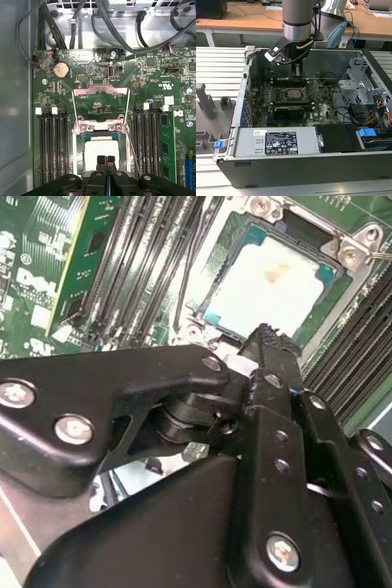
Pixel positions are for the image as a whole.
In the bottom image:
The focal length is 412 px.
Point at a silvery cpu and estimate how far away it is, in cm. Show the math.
Position in the image: (268, 286)
Endpoints: (245, 335), (293, 245)
Size in the image = sqrt((293 - 245)**2 + (335 - 245)**2) = 102 px
True size ~ 4.9 cm
Depth = focal length * true size / size in the image = 412 * 4.9 / 102 = 19.8 cm
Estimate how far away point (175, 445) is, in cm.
10.8
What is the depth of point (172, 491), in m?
0.071
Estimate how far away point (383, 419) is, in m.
0.232
